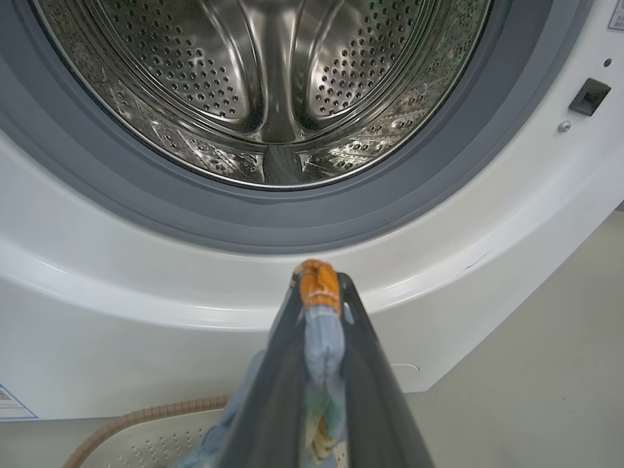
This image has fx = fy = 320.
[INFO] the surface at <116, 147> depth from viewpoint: 0.199 metres.
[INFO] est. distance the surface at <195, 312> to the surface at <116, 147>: 0.141 metres.
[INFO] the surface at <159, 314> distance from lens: 0.260 metres.
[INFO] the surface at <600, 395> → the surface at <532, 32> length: 0.717 metres.
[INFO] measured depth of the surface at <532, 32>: 0.168 metres.
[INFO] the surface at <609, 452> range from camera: 0.485 metres.
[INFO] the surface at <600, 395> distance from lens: 0.562 metres.
